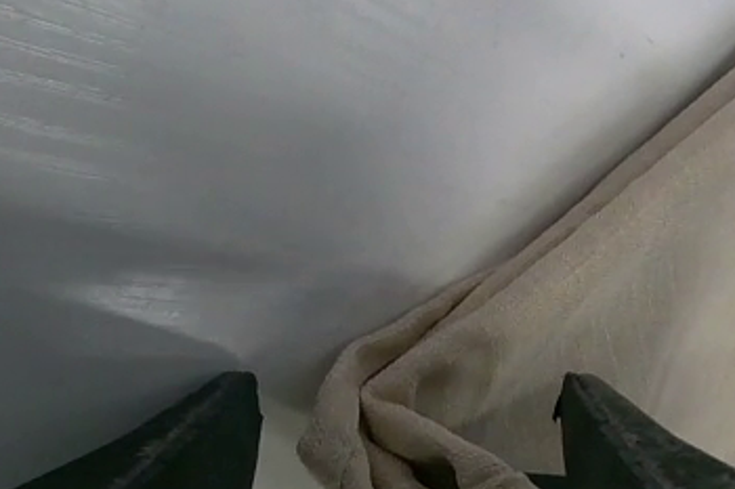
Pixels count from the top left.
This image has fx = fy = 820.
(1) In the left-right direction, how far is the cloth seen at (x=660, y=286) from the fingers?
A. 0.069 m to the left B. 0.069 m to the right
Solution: B.
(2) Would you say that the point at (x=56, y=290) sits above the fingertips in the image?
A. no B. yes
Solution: B.
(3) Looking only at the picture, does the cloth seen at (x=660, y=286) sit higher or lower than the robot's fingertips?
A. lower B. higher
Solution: B.
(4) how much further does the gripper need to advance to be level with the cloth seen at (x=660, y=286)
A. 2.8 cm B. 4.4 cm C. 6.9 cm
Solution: C.
